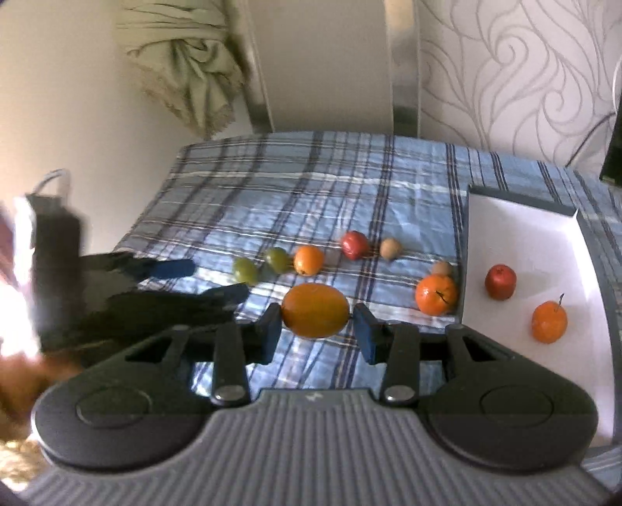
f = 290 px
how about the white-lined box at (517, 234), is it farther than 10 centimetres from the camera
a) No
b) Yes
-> b
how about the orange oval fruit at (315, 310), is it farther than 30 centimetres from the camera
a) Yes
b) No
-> b
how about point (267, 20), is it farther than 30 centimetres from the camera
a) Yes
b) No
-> a
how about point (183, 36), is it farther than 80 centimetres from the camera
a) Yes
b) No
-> b
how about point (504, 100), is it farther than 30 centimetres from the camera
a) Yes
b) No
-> a
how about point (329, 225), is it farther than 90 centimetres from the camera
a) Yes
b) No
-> b
